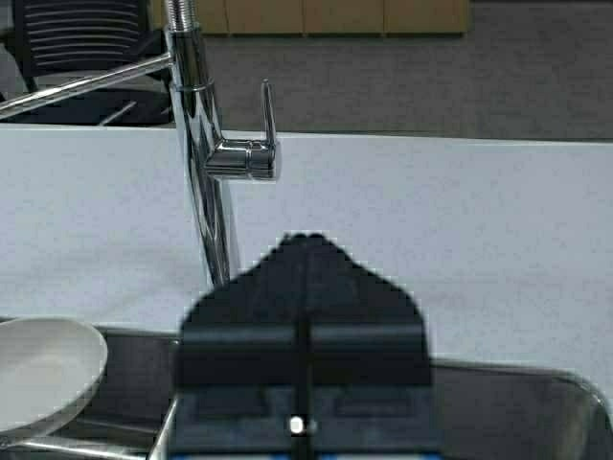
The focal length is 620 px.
Looking through the camera, the spot at 556,269 is about 722 mm away.
By my estimate, the spot at 553,243 is 764 mm from the camera.
Along the camera's viewing axis, the spot at 173,200 is 872 mm out.
Of the spot at 45,132 and the spot at 352,243, the one sitting further away is the spot at 45,132.
The distance between the camera and the spot at 535,410 comes out to 605 mm.
